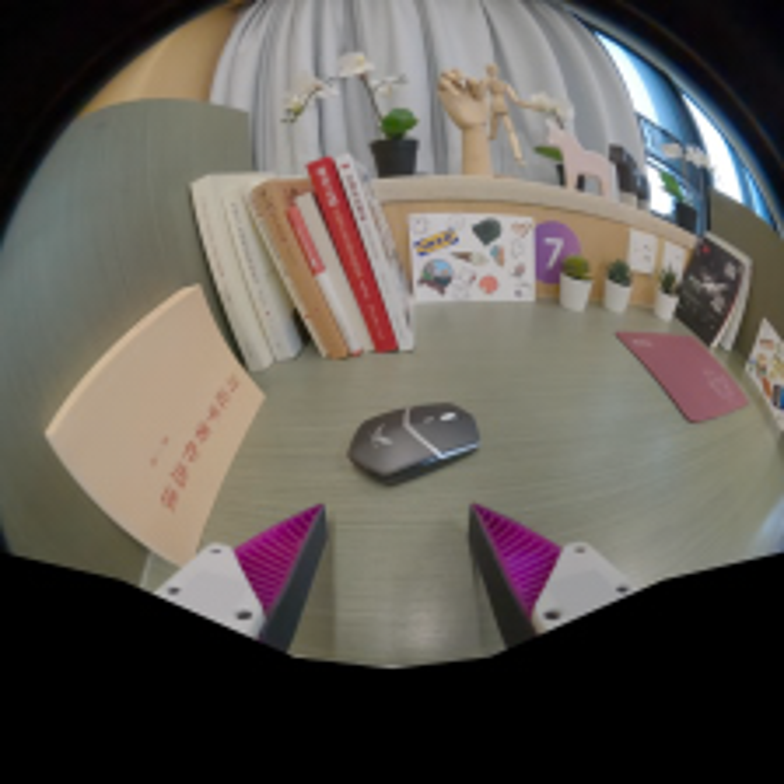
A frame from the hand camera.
Q1. In the camera's view, which way would the beige booklet need to slide to line up with the grey computer mouse: right or left?
A1. right

Q2. If the grey computer mouse tows the beige booklet behind it, which way is the pair heading in the image, right or left?
A2. right

Q3. If pixels are streamed from the bottom row upward, does the grey computer mouse arrive before the card near x=474, y=253?
A3. yes

